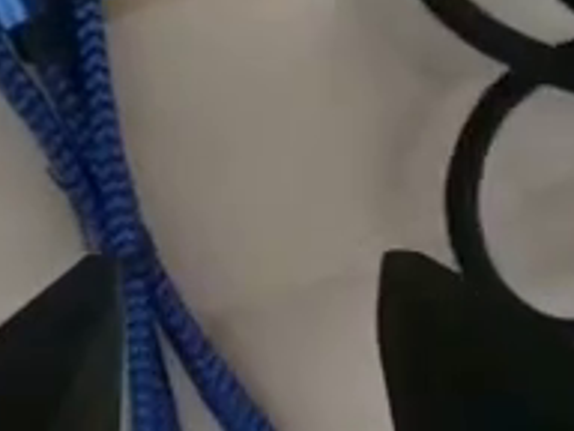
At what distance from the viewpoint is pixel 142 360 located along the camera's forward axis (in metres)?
0.144

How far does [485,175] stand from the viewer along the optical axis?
0.511ft

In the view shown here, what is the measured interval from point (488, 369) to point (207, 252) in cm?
7.3

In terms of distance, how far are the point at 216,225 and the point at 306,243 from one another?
1.4 cm

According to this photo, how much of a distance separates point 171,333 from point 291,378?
0.070 ft

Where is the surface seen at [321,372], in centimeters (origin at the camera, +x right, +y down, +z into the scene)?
(0.5, 2.4, 15.6)

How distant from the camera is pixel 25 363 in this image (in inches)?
2.96

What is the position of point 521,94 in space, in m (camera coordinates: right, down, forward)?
(0.033, -0.017, 0.142)

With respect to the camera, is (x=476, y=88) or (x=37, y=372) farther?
(x=476, y=88)

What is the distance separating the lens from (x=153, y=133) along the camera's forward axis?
0.143m

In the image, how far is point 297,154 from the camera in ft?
0.488

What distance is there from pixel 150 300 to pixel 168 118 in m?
0.027

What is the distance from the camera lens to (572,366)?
81 mm

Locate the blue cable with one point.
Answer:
[64, 91]

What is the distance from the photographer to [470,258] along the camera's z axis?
149mm

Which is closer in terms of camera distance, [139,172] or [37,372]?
[37,372]

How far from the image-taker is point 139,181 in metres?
0.144
